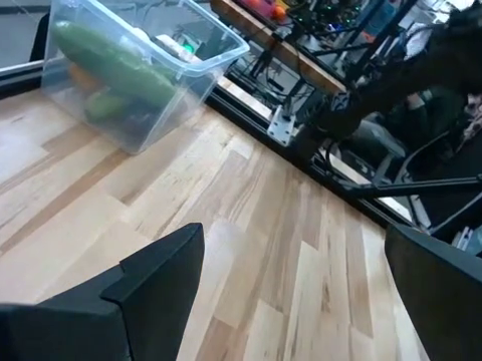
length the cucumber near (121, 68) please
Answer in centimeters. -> around 15.3 cm
